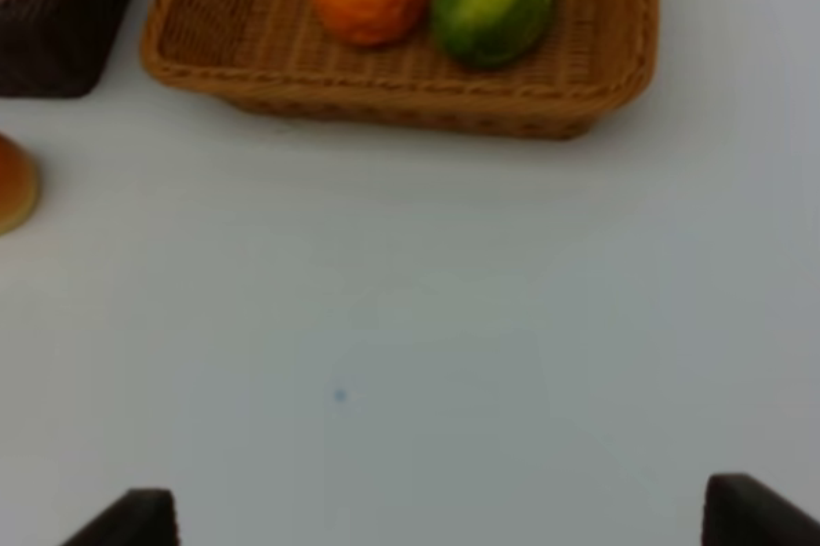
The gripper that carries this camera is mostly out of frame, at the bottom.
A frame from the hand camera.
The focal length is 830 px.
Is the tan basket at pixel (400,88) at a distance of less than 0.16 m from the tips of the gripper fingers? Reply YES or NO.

NO.

